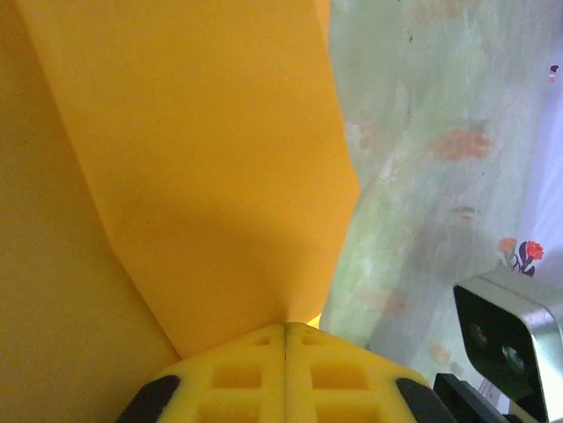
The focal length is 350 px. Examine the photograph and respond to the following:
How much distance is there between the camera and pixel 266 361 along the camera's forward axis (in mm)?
70

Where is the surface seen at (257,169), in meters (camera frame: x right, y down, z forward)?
(-0.005, -0.009, 0.077)

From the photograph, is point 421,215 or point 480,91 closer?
point 421,215

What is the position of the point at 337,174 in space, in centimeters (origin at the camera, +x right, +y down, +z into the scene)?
(1.7, -1.1, 10.2)

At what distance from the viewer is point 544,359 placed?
0.361 ft

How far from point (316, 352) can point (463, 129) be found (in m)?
0.190

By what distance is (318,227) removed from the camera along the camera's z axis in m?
0.099

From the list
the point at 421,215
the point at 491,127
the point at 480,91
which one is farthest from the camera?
the point at 491,127

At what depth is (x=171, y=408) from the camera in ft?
0.182

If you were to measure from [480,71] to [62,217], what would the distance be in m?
0.252

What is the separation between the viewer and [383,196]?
5.47 inches

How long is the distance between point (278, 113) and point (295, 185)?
0.060 ft

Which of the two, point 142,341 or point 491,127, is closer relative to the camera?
point 142,341

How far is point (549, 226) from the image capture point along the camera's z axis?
564 mm

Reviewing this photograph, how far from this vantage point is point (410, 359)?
0.202 metres

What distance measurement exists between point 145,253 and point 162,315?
0.014 metres

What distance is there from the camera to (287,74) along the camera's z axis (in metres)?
0.080

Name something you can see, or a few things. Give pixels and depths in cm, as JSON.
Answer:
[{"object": "paper", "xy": [201, 159], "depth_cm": 6.7}]
